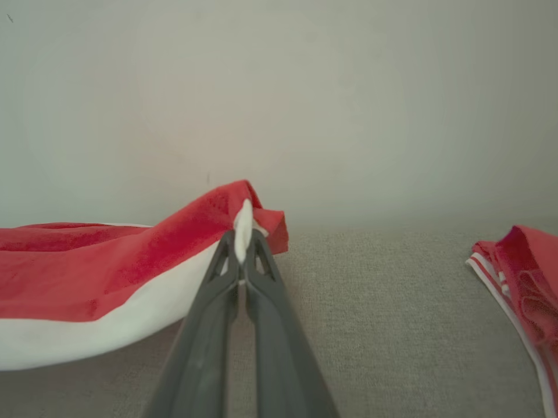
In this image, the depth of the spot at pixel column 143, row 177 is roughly 41.0 centimetres.
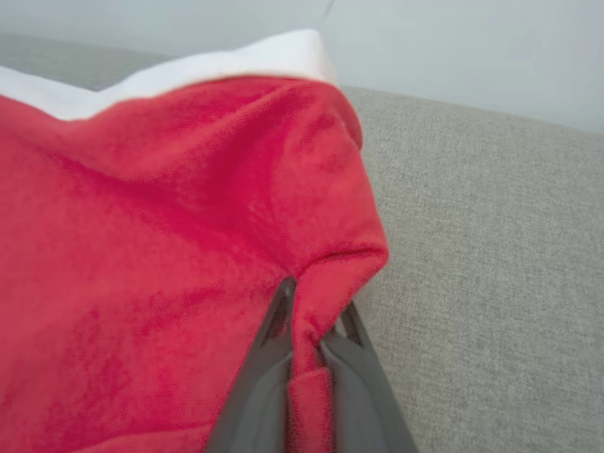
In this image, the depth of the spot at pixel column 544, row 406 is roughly 11.8 centimetres.
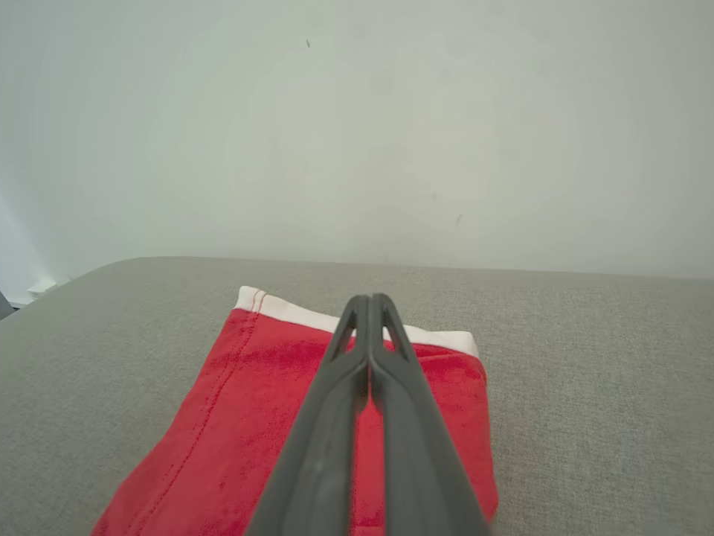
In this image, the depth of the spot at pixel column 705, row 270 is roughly 41.1 centimetres.
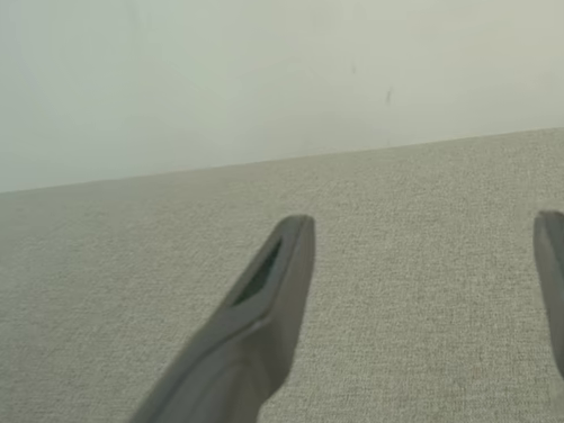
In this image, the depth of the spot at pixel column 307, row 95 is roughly 65.4 centimetres.
